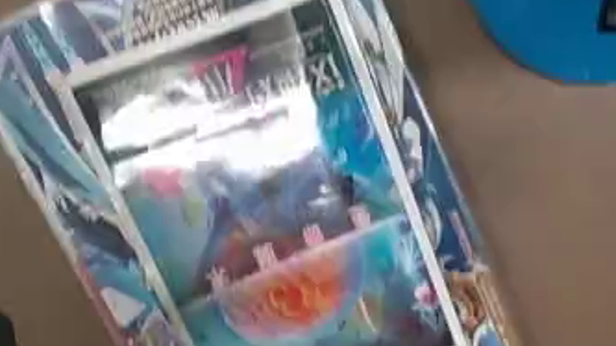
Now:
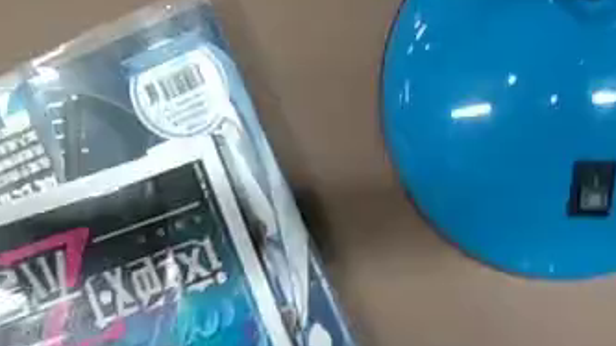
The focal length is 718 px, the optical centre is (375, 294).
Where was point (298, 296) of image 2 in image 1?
[396, 98]
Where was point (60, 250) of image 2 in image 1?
[227, 63]
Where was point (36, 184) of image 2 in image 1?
[202, 14]
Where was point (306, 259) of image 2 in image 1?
[401, 71]
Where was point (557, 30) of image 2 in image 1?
out of view
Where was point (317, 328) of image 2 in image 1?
[409, 122]
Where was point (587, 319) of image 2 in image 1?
[610, 115]
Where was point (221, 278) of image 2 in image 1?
[340, 84]
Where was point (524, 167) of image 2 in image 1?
out of view
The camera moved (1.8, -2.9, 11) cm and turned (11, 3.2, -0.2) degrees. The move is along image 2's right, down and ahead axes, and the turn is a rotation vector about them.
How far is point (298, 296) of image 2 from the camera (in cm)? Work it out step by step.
Same point in image 1: (396, 98)
Lens distortion: small
With the camera's turn undone = (396, 98) rotated by (-11, -3.2, 0.2) degrees = (356, 240)
Shift in x = 356 - 298 = 58 px
Pixels from centre = 356 - 375 = -19 px
Depth = (focal length * move right - pixels from centre * move ahead) / shift = (718 * 1.8 - (-19) * 11) / 58 = (1292.4 - (-209)) / 58 = 1501.4 / 58 = 25.9 cm
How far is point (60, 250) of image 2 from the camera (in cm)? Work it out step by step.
Same point in image 1: (227, 63)
Lens distortion: small
With the camera's turn undone = (227, 63) rotated by (-11, -3.2, 0.2) degrees = (192, 205)
Shift in x = 192 - 60 = 132 px
Pixels from centre = 192 - 375 = -183 px
Depth = (focal length * move right - pixels from centre * move ahead) / shift = (718 * 1.8 - (-183) * 11) / 132 = (1292.4 - (-2013)) / 132 = 3305.4 / 132 = 25.0 cm
